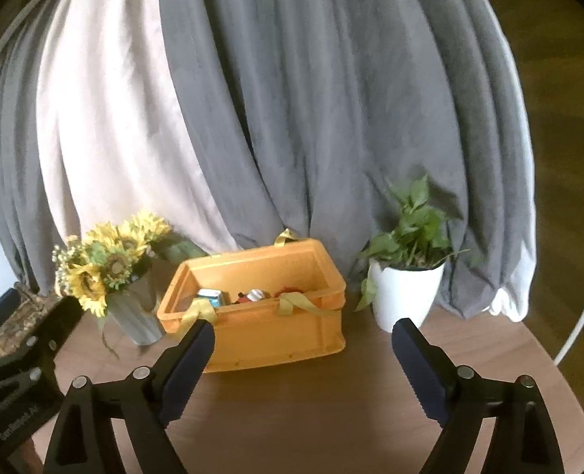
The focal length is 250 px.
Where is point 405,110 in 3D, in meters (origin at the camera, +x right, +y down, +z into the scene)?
(0.193, -0.221, 0.355)

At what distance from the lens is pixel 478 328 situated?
1.212ft

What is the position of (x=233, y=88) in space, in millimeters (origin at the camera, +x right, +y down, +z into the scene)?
(-113, -282, 397)

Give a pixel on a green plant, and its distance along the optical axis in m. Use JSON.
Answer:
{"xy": [419, 232], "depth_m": 0.334}

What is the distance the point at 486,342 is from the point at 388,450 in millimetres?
288

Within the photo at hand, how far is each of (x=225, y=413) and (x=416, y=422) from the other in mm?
284

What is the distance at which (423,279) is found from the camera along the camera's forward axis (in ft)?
1.115

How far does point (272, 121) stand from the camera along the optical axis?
0.410 meters

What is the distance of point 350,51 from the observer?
0.364 m

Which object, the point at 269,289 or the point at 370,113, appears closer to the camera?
the point at 370,113

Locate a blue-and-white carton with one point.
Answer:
(210, 296)

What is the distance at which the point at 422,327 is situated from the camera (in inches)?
16.28

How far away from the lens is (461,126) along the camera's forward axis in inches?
12.67

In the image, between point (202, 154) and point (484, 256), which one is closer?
point (484, 256)

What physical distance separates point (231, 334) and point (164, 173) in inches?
13.20

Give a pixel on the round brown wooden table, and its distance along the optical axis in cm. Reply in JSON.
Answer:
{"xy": [299, 436], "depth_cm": 25.7}

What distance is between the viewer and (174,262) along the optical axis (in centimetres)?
46.5

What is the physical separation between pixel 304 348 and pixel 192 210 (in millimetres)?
353

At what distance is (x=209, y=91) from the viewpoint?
1.215ft

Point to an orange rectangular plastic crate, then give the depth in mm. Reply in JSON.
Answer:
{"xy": [259, 316], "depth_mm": 339}

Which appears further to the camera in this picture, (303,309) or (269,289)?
(269,289)
